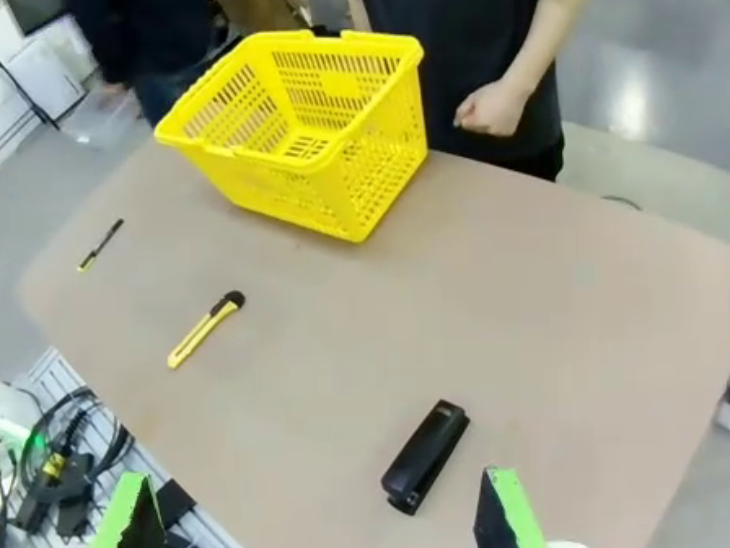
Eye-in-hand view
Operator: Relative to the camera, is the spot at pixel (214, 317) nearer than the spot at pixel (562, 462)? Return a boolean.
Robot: False
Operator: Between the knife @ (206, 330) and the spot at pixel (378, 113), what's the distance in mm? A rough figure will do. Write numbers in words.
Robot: Three hundred seventy-nine millimetres
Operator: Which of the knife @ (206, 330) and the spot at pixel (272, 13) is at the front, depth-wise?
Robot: The knife @ (206, 330)
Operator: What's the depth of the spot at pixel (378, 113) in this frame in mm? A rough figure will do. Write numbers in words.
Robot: Seven hundred seven millimetres
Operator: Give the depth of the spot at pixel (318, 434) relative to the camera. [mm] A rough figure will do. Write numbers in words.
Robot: Six hundred fifty-seven millimetres
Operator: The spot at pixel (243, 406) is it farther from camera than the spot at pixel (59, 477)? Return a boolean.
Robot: False
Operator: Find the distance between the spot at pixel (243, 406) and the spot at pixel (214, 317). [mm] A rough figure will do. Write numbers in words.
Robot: One hundred fifty-six millimetres
